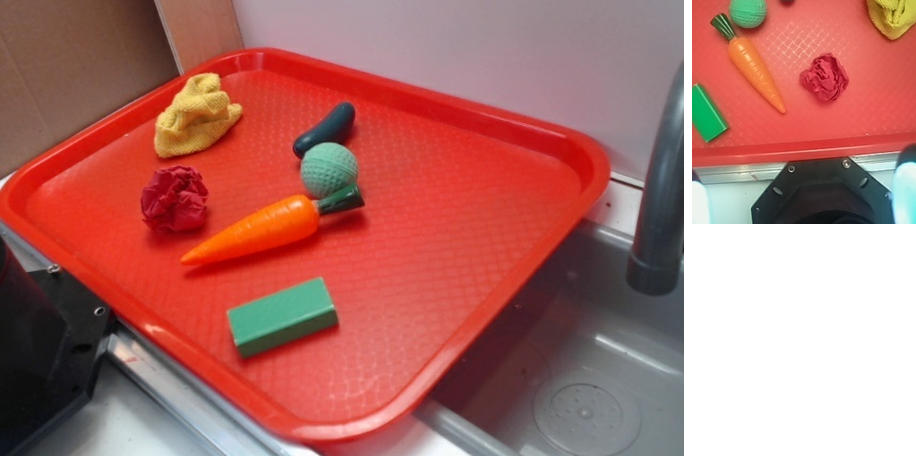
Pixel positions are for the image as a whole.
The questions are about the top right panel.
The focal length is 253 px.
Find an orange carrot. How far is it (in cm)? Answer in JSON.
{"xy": [755, 69], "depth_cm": 26.8}
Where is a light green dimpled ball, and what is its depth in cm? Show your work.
Pixel: (748, 8)
Edge pixels: (728, 9), (766, 9)
Size in the image = 766 - 728 = 38 px
Actual size ~ 3.9 cm
Depth = focal length * actual size / size in the image = 253 * 3.9 / 38 = 26.0 cm
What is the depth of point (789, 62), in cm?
28.5
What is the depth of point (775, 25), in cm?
28.8
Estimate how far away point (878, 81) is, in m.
0.287
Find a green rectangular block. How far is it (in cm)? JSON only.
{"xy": [703, 112], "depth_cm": 27.1}
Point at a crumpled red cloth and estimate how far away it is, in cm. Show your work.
Pixel: (824, 77)
Edge pixels: (811, 64), (840, 93)
Size in the image = sqrt((840 - 811)**2 + (93 - 64)**2) = 41 px
Actual size ~ 4.3 cm
Depth = focal length * actual size / size in the image = 253 * 4.3 / 41 = 26.5 cm
